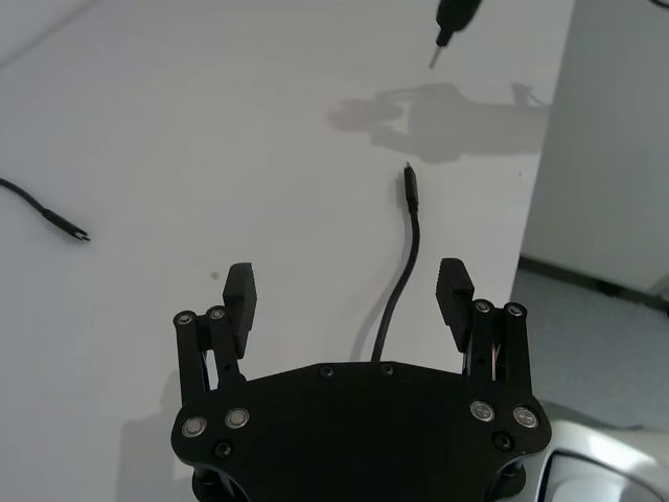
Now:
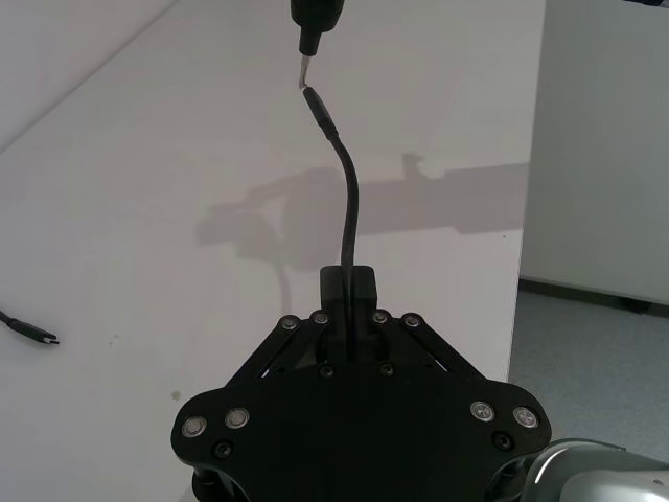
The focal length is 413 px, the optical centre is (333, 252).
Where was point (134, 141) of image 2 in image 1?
[160, 62]
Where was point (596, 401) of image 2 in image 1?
[562, 371]
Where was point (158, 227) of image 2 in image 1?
[187, 143]
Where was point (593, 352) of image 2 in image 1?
[565, 328]
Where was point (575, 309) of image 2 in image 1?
[554, 287]
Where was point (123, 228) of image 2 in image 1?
[152, 141]
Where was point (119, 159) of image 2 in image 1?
[146, 77]
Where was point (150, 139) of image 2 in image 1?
[176, 62]
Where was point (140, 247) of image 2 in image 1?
[170, 159]
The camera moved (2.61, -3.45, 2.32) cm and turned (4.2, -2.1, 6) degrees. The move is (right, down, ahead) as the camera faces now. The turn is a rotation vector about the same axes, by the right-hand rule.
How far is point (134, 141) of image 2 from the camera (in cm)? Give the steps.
In image 1: (160, 62)
Lens distortion: small
With the camera's turn undone = (160, 62) rotated by (-4.2, 2.1, -6) degrees = (166, 117)
Disparity in x = 166 - 134 = 32 px
Pixels from centre = 166 - 333 = -167 px
Depth = (focal length × move right - pixels from centre × move ahead) / disparity = (413 × 2.61 - (-167) × 2.32) / 32 = (1077.93 - (-387.44)) / 32 = 1465.37 / 32 = 45.8 cm
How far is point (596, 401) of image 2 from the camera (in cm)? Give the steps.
In image 1: (562, 371)
Lens distortion: small
With the camera's turn undone = (562, 371) rotated by (-4.2, 2.1, -6) degrees = (601, 381)
Disparity in y = 381 - 401 = -20 px
Pixels from centre = 381 - 252 = 129 px
Depth = (focal length × move down - pixels from centre × move ahead) / disparity = (413 × (-3.45) - 129 × 2.32) / (-20) = (-1424.85 - 299.28) / (-20) = -1724.13 / (-20) = 86.2 cm
